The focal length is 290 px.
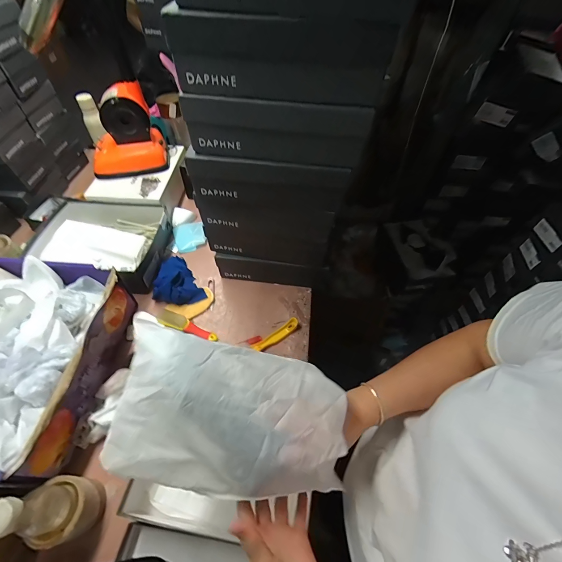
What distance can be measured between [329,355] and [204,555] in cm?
95.2

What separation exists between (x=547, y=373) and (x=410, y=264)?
2.990ft

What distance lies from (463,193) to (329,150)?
1003 millimetres

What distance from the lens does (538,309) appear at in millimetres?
282

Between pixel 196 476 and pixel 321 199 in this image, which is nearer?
pixel 196 476

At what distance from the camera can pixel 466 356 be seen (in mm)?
378

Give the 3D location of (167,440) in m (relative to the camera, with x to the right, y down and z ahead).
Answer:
(-0.135, 0.190, 0.345)

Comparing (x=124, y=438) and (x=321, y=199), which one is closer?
(x=124, y=438)

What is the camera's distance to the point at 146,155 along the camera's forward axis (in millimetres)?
888

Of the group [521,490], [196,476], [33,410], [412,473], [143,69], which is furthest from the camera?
[143,69]

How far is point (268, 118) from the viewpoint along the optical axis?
1.484 feet

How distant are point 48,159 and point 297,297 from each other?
90.8 centimetres

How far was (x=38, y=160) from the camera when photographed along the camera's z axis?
35.04 inches

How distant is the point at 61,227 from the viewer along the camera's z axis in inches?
32.48

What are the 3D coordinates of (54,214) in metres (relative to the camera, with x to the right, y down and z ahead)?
(-0.670, -0.198, 0.861)

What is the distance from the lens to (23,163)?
0.838 meters

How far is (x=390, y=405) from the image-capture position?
39.2 cm

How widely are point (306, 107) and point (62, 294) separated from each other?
0.606 m

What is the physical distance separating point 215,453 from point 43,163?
3.432 feet

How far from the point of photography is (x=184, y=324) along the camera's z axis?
719 mm

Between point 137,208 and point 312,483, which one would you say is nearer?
point 312,483

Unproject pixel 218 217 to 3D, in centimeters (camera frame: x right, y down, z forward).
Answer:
(-14.0, -14.2, 64.6)

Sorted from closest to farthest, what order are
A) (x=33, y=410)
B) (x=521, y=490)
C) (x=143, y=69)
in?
(x=521, y=490)
(x=33, y=410)
(x=143, y=69)
